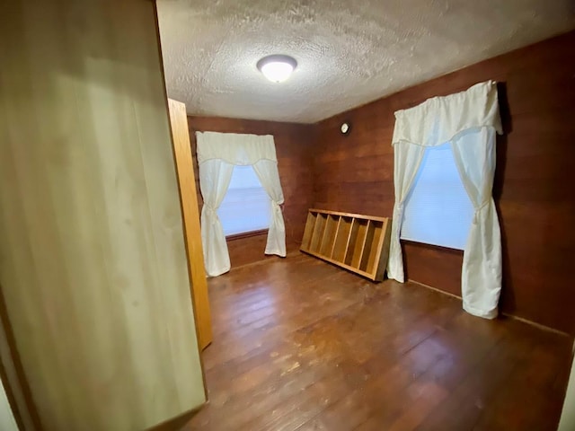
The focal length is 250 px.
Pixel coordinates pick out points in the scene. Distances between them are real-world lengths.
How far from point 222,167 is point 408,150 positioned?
2270 millimetres

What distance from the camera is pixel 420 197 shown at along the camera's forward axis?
8.50 feet

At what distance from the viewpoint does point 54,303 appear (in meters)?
1.03

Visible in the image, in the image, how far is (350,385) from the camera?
1.49 m

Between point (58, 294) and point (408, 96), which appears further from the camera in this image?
point (408, 96)

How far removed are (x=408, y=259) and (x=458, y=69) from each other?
190 centimetres

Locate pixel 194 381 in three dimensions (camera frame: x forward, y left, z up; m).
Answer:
(1.38, 0.52, -0.93)

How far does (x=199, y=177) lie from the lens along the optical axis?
3232 millimetres

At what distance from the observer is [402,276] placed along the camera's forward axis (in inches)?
110

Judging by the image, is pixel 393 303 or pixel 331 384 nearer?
pixel 331 384

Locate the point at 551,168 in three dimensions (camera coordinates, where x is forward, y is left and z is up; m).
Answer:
(1.78, -1.91, 0.34)

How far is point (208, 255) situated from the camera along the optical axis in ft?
10.9

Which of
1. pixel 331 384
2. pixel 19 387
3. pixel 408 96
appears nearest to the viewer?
pixel 19 387

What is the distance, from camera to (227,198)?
11.5 feet

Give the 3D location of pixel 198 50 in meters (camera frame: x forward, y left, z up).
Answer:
(1.62, 0.59, 1.09)

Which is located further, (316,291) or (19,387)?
(316,291)

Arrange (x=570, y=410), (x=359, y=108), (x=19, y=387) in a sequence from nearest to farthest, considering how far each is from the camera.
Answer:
(x=570, y=410) < (x=19, y=387) < (x=359, y=108)

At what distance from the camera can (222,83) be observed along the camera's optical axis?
2.18m

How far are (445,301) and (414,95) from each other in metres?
2.07

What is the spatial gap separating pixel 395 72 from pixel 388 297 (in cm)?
213

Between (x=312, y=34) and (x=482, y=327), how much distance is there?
249 cm

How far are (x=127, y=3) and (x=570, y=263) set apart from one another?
9.99ft

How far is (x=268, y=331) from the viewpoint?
6.79ft
